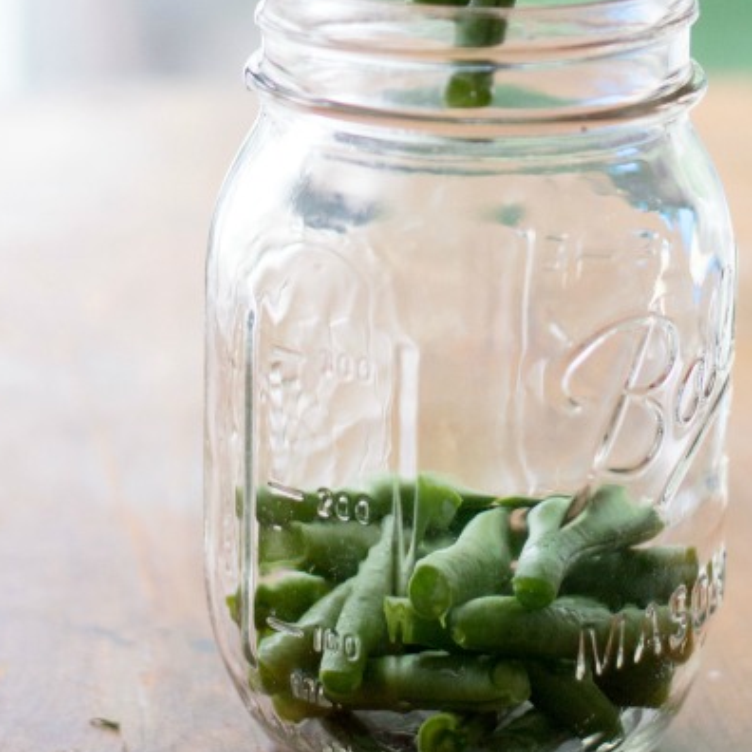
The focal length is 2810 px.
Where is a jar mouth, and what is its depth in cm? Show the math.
Position in the image: (538, 57)
Edge pixels: (257, 19), (686, 35)
Size in pixels = √((686 - 257)² + (35 - 19)²) = 429 px
True size ≈ 6.5 cm
Distance from the camera = focal length × true size / size in pixels = 2810 × 6.5 / 429 = 42.6 cm
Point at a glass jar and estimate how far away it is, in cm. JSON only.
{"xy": [471, 373], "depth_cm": 43.8}
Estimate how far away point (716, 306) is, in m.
0.449
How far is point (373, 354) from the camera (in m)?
0.439
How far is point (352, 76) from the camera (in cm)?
42.5
